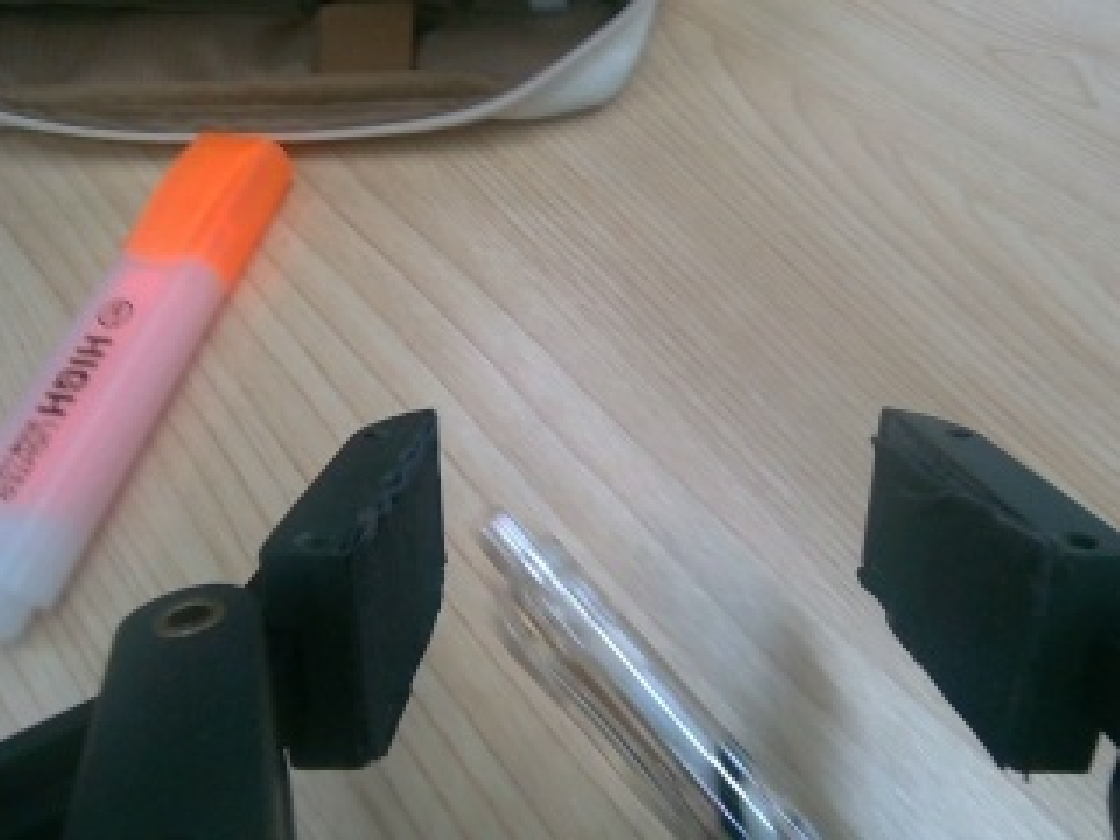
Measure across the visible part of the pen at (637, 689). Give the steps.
Physical size ≈ 1.5 cm
Endpoints: (592, 730), (663, 667)
Apparent size = √((663 − 592)² + (730 − 667)²) = 95 px
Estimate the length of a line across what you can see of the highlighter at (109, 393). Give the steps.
Physical size ≈ 2.3 cm
Endpoints: (52, 354), (151, 421)
Apparent size = √((151 − 52)² + (421 − 354)²) = 120 px
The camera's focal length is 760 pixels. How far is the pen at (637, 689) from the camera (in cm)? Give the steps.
Distance = focal length × physical size ÷ apparent size = 760 × 1.5 ÷ 95 = 12.0 cm
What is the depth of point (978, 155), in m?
0.184
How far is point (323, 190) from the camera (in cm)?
18.9
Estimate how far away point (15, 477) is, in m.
0.136
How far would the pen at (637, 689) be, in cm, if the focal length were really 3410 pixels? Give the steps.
Distance = focal length × physical size ÷ apparent size = 3410 × 1.5 ÷ 95 = 53.8 cm
